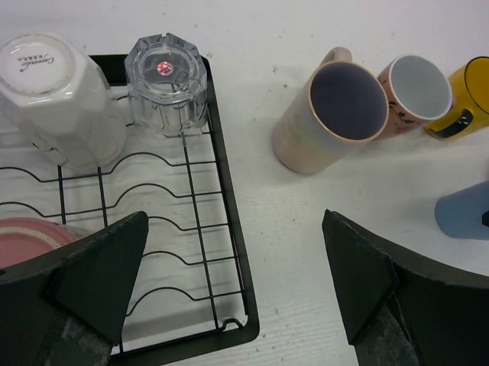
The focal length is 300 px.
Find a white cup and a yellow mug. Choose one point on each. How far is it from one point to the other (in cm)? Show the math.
White cup: pixel (56, 91), depth ≈ 20.0 cm
Yellow mug: pixel (466, 95), depth ≈ 36.0 cm
Offset across the image ≈ 39.9 cm
Depth offset = 36.0 - 20.0 = 16.0 cm
Total distance = √(offset across the image² + depth offset²) = √(39.9² + 16.0²) = 43.0 cm
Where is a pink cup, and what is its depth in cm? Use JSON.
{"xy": [23, 240], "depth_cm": 16.9}
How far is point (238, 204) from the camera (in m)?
0.350
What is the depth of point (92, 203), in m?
0.308
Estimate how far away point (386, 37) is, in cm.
46.4
